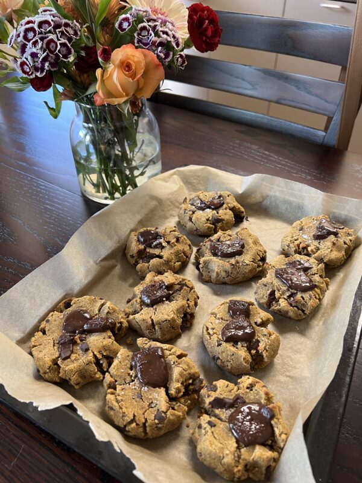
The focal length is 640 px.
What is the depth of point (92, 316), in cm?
68.6
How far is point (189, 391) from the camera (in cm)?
62.9
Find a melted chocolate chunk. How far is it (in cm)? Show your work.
Position in the image: (251, 424)
Endpoints: (229, 427), (274, 416)
Apparent span = √((274 - 229)² + (427 - 416)²) = 46 px
Physical span ≈ 4.2 cm
Distance = focal length × physical span / apparent span = 640 × 4.2 / 46 = 58.4 cm
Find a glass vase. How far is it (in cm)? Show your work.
Position in the image: (114, 149)
Endpoints: (102, 202), (122, 110)
Apparent span = √((122 - 102)² + (202 - 110)²) = 94 px
Physical span ≈ 11.9 cm
Distance = focal length × physical span / apparent span = 640 × 11.9 / 94 = 81.0 cm
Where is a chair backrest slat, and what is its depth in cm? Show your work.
Position in the image: (263, 84)
Endpoints: (169, 71), (340, 98)
Apparent span = √((340 - 169)² + (98 - 71)²) = 173 px
Physical span ≈ 28.6 cm
Distance = focal length × physical span / apparent span = 640 × 28.6 / 173 = 105.8 cm
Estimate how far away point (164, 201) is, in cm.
86.1
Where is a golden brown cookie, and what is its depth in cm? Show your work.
Position in the image: (240, 430)
Endpoints: (230, 383), (248, 477)
Apparent span = √((248 - 230)² + (477 - 383)²) = 96 px
Physical span ≈ 8.7 cm
Distance = focal length × physical span / apparent span = 640 × 8.7 / 96 = 58.0 cm
